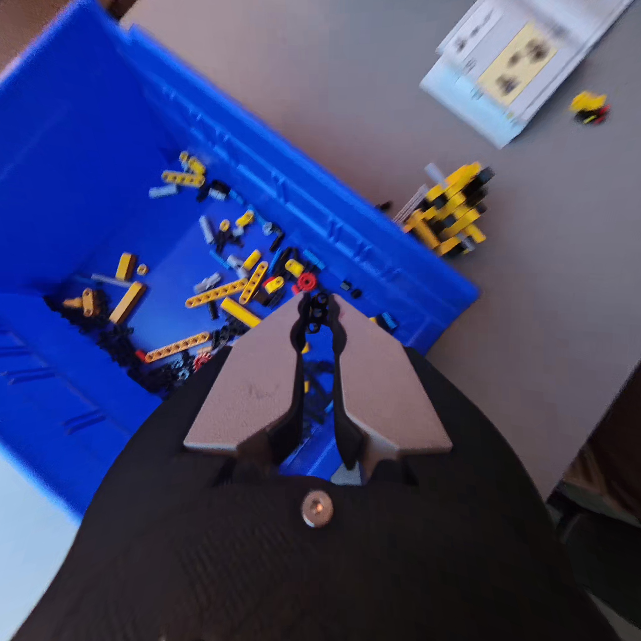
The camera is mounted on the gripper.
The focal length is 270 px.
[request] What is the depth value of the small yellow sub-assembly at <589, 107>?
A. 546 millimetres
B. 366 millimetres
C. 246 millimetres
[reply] C
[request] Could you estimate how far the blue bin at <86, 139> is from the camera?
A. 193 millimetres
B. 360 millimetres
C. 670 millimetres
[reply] A
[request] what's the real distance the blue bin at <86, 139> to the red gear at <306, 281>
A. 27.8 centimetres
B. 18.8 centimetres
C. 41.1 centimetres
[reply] B
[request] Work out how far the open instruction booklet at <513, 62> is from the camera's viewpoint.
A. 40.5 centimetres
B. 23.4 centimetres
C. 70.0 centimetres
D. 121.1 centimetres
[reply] B
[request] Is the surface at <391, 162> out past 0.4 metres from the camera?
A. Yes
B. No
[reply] B
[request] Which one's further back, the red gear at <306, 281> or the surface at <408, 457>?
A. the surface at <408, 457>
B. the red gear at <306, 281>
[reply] B
